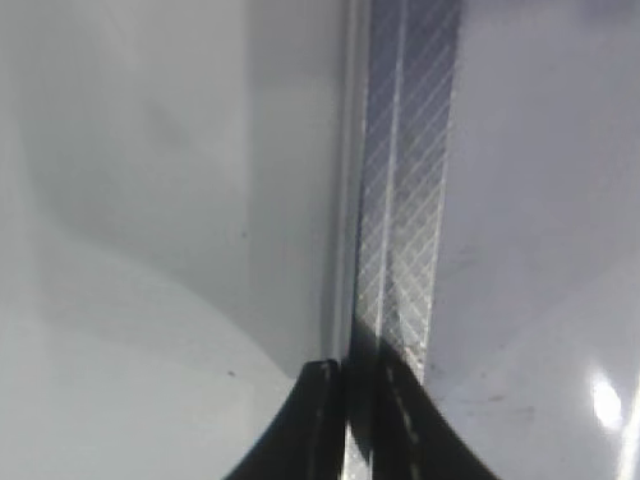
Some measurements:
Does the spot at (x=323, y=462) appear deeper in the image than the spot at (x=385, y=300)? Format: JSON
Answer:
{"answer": false}
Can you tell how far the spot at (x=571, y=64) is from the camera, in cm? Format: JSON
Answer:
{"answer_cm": 10.4}
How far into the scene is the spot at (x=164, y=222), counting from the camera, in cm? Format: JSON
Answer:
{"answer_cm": 10.2}
